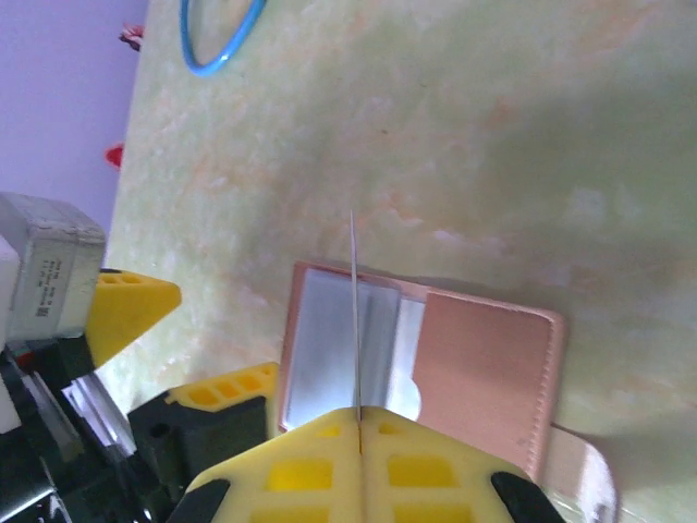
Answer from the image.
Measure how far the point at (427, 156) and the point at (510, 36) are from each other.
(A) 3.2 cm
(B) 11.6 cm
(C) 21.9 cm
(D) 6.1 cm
D

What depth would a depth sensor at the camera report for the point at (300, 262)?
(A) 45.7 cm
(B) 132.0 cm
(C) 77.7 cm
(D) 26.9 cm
D

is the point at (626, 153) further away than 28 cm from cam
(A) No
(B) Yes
A

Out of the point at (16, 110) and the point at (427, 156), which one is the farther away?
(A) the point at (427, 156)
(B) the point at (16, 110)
B

